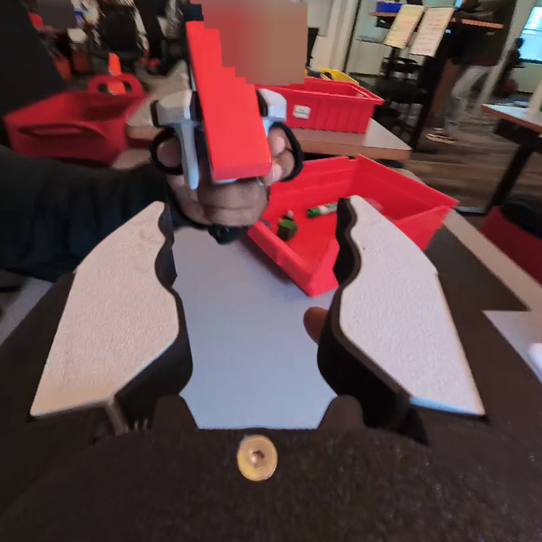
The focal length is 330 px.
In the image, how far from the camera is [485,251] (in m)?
0.624

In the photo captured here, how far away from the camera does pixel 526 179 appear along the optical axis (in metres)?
3.154

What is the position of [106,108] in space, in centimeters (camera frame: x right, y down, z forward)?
(-57.4, -57.2, 106.1)

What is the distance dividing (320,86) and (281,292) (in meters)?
0.883

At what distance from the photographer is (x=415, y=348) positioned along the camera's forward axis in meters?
0.074

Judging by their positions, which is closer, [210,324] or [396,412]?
[396,412]

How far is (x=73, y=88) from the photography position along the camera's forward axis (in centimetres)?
365.5

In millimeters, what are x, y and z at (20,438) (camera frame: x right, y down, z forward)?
(-42, 27, 58)

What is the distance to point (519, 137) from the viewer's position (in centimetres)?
185.6

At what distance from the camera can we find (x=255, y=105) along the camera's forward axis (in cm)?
15.6

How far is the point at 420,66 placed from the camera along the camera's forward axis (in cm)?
338.3

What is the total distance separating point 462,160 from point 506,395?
158.83 inches

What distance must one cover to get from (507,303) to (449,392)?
0.547 meters

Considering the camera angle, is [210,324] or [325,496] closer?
[325,496]

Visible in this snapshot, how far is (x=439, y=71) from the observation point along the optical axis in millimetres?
2880

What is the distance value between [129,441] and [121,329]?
27 millimetres
